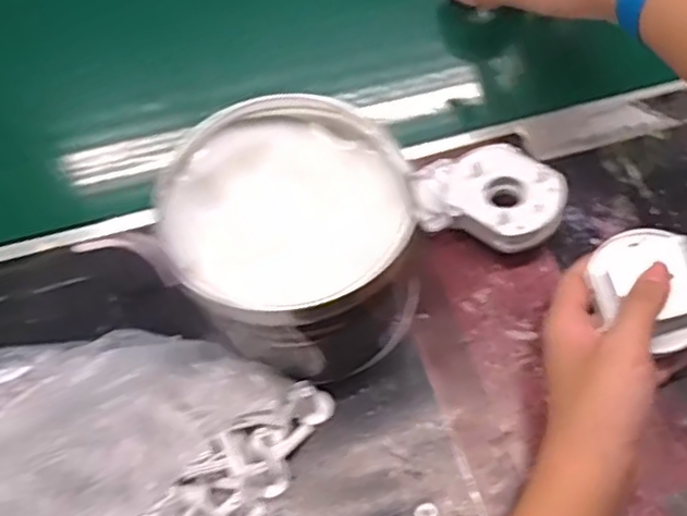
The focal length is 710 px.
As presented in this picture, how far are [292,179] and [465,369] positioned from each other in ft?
0.484

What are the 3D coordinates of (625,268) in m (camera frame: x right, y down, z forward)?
(0.157, 0.007, 0.376)

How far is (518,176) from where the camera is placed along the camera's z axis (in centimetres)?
44.0

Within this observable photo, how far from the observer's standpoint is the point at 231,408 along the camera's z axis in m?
0.380

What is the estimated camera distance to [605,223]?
1.480 ft

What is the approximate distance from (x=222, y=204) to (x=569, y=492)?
224 millimetres

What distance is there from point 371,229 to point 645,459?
0.667 ft

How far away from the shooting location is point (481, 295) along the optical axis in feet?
1.428

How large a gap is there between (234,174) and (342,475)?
0.174 meters

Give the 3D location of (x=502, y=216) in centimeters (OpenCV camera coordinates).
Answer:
(9.7, -2.3, 42.0)

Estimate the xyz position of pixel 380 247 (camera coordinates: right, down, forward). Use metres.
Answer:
(0.021, -0.003, 0.363)

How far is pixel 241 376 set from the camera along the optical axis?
381mm

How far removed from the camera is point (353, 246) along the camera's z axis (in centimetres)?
36.4

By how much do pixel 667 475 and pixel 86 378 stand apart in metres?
0.323

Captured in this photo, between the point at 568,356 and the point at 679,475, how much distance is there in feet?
0.349

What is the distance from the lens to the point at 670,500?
365 mm

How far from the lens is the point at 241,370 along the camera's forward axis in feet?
1.255

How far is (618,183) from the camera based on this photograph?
0.471 meters
